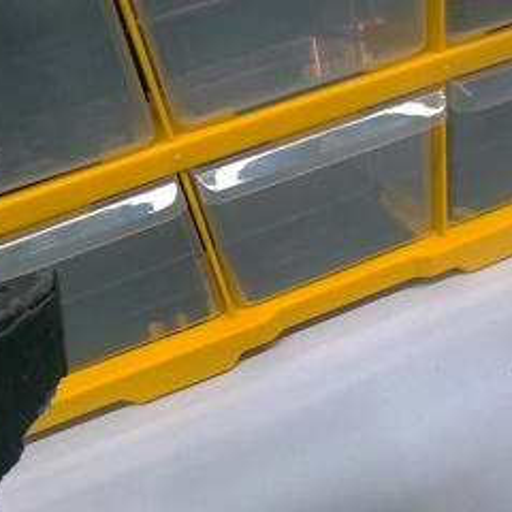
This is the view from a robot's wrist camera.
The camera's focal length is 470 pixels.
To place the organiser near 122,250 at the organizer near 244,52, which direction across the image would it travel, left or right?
Right.
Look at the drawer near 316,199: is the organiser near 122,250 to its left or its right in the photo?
Left.
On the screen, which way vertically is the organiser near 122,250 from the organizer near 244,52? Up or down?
Down.
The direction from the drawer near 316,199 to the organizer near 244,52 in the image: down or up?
Up.
